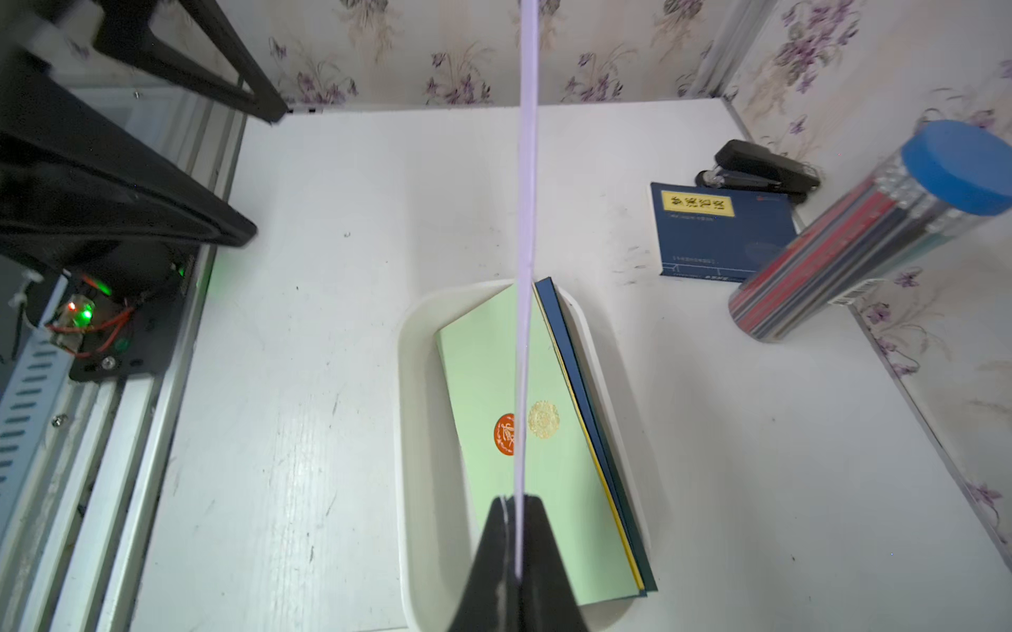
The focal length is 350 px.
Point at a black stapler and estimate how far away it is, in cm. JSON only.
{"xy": [750, 167], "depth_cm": 45.0}
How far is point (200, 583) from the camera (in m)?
0.261
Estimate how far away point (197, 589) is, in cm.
26.0
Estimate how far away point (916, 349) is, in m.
0.394
